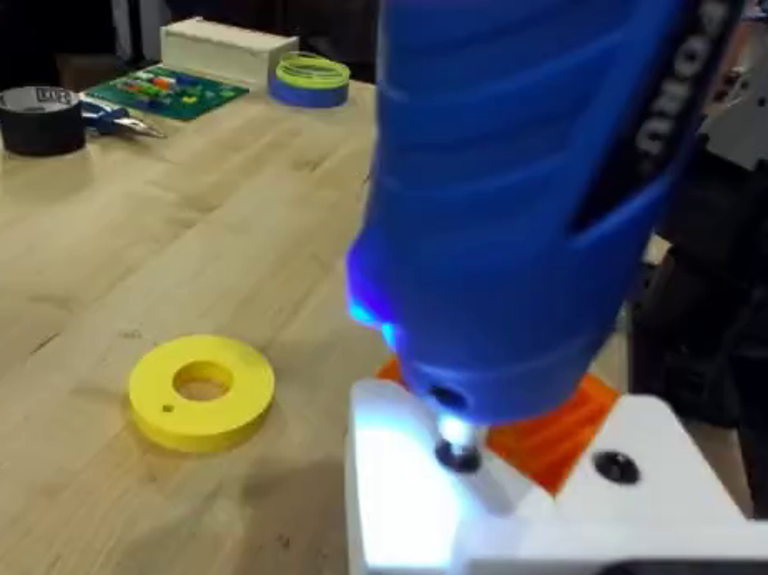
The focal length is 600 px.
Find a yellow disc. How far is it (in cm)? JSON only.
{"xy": [198, 426], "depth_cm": 34.5}
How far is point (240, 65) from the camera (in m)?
0.90
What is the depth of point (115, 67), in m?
2.33
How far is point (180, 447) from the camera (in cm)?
34.6
